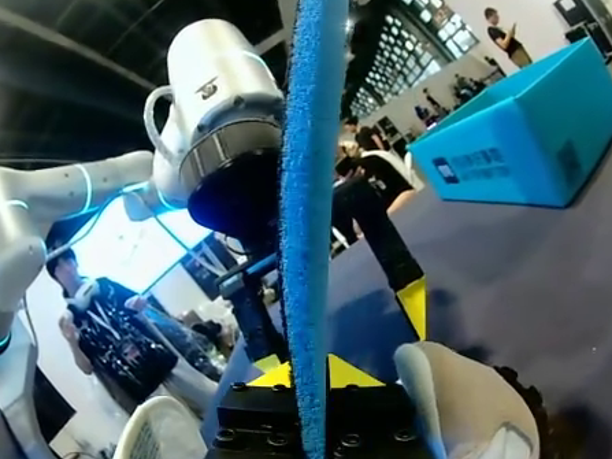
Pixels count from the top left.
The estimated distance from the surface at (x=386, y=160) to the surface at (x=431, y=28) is 656.5 centimeters.
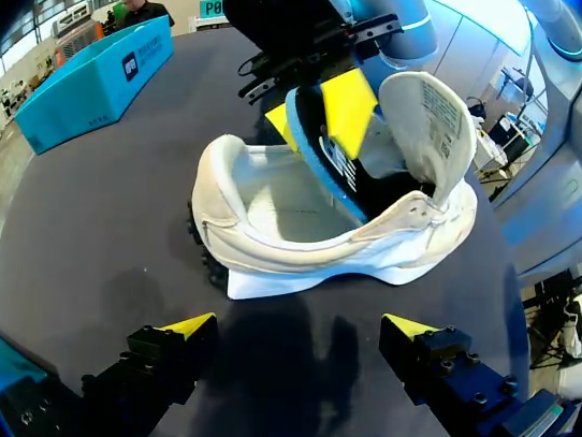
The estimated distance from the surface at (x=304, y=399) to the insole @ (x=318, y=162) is 17.7 centimeters.
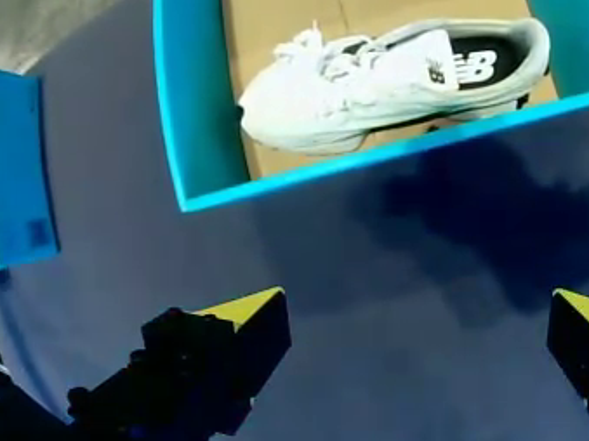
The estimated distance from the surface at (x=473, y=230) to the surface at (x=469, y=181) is 5.3 centimeters.
